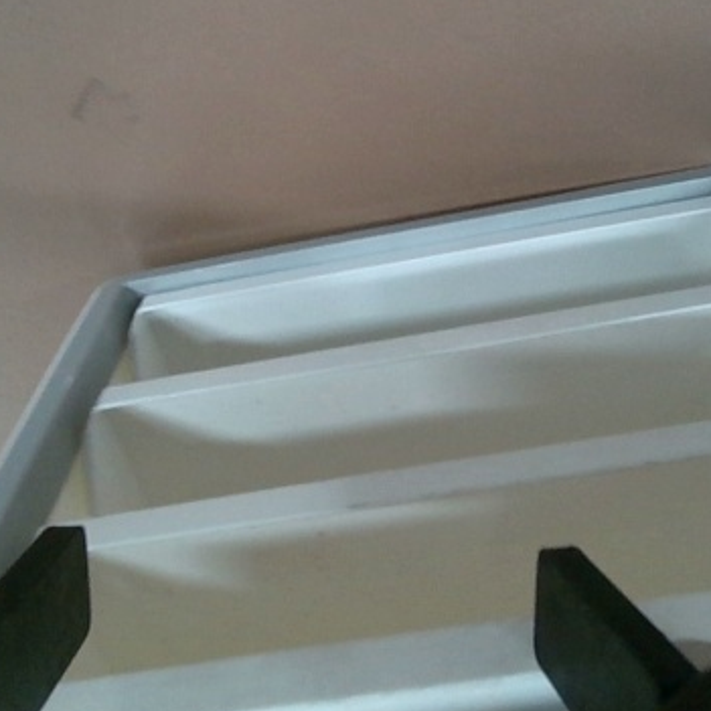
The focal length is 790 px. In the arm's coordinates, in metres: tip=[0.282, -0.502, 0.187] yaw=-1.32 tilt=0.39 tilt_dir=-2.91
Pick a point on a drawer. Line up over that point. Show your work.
Drawer: at (383, 705)
Where the gripper would land: (345, 209)
Error right in the image: about 0.013 m
Error up in the image: about -0.009 m
Image right, in the arm's axes = (cos(yaw), sin(yaw)) = (cos(-1.32), sin(-1.32)) = (0.248, -0.969)
Image up, in the arm's axes = (-sin(yaw), cos(yaw)) = (0.969, 0.248)
Move = error right * image right + error up * image up = 0.013 * (0.248, -0.969) + (-0.009) * (0.969, 0.248) = (-0.005, -0.015) m
Goal = tip + move = (0.282, -0.502) + (-0.005, -0.015) = (0.277, -0.517) m
Distance to move = sqrt((-0.005)^2 + (-0.015)^2) = 0.016 m
Lined up already (within 0.02 m)? 0.016 < 0.02, so yes
